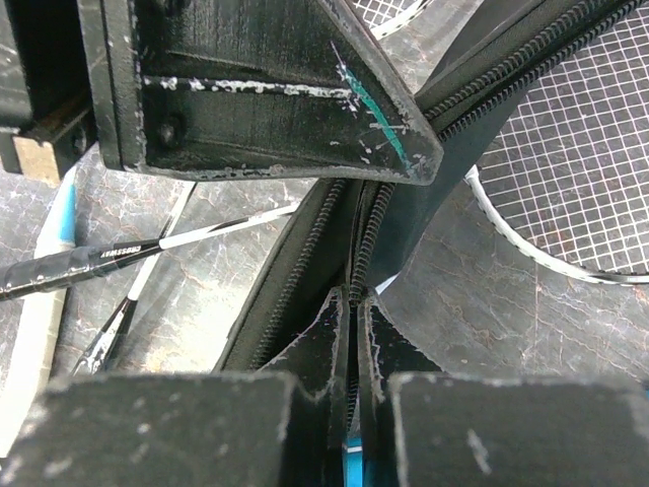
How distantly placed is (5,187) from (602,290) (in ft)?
1.60

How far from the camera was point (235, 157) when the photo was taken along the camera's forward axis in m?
0.11

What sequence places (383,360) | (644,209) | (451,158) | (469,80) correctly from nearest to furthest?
1. (383,360)
2. (469,80)
3. (451,158)
4. (644,209)

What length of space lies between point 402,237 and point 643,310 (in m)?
0.21

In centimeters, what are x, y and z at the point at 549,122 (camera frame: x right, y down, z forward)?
(15.8, -8.5, 29.5)

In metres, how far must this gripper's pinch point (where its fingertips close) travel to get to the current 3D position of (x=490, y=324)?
0.17

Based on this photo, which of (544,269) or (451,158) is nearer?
(451,158)

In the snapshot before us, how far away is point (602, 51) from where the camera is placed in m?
0.29

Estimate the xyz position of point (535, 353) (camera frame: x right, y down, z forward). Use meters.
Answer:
(0.138, 0.071, 0.273)

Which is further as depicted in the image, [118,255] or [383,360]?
[118,255]

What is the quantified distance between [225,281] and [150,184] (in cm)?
10.8

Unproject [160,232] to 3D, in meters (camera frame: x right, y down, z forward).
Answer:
(-0.119, -0.008, 0.331)

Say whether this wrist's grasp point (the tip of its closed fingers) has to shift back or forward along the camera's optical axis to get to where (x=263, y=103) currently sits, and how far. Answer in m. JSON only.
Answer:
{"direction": "back", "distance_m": 0.040}

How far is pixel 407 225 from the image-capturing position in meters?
0.15

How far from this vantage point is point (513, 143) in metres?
0.30

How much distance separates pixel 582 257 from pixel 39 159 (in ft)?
0.95

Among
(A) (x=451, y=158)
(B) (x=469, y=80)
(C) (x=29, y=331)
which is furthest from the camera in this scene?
(C) (x=29, y=331)

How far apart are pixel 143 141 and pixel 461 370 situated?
9.79 inches

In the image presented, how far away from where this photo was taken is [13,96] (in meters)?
0.09

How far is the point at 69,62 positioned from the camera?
9.6 cm

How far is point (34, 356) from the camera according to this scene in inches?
13.68

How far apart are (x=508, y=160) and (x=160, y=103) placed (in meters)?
0.26

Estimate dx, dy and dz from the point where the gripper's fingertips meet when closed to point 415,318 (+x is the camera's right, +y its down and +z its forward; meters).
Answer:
(0.052, 0.034, 0.148)

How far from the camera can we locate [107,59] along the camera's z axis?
0.297 ft

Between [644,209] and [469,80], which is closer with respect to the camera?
[469,80]

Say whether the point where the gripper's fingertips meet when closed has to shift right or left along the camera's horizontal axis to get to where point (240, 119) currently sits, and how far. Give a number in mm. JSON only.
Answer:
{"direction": "left", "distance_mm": 31}

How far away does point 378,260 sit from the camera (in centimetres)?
15.4
